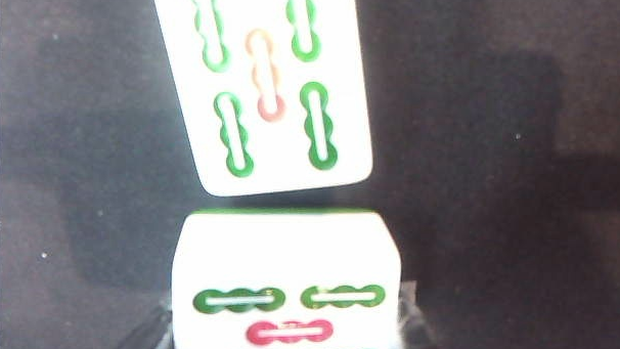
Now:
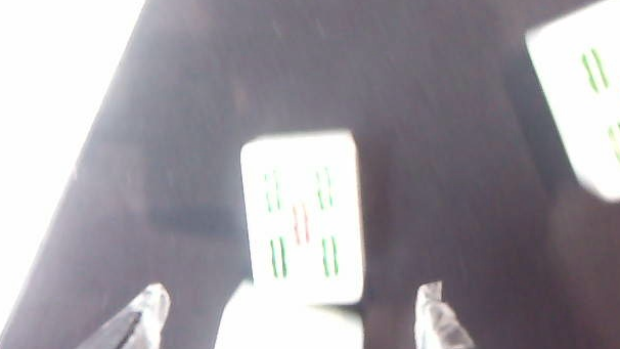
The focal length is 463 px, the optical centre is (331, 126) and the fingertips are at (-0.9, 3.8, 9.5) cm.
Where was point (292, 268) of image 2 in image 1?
[260, 160]
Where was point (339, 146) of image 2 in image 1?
out of view
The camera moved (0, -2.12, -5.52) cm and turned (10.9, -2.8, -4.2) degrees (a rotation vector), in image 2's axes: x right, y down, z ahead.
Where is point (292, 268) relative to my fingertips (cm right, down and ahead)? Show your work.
Same point in image 1: (260, 160)
Lens distortion: small
With the camera's turn undone = (260, 160) rotated by (-10.9, 2.8, 4.2) degrees = (276, 246)
Disparity in y = 246 - 268 = -22 px
Pixels from centre = 246 - 126 = 120 px
Depth = (focal length · move down - pixels from centre · move ahead) / disparity = (463 · (-2.12) - 120 · (-5.52)) / (-22) = (-981.56 - (-662.4)) / (-22) = -319.16 / (-22) = 14.5 cm
Right of the camera = (x - centre x) · depth / focal length = (292 - 331) · 14.5 / 463 = -1.2 cm
Down from the camera = (y - centre y) · depth / focal length = (268 - 126) · 14.5 / 463 = 4.4 cm
From the fingertips = (right, down, depth) - fingertips = (-1.2, 4.4, 14.5) - (-0.9, 3.8, 9.5) = (-0.3, 0.6, 5.0) cm
Is that point where the fingertips would close? no
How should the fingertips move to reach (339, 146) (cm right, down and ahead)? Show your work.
Same point in image 1: out of view, so can't triangulate
Depth by eye ≈ 14.0 cm
Right of the camera = (x - centre x) · depth / focal length = (339 - 331) · 14.0 / 463 = 0.2 cm
Down from the camera = (y - centre y) · depth / focal length = (146 - 126) · 14.0 / 463 = 0.6 cm
From the fingertips = (right, down, depth) - fingertips = (0.2, 0.6, 14.0) - (-0.9, 3.8, 9.5) = (1.1, -3.2, 4.5) cm
Is that point where the fingertips would close? no
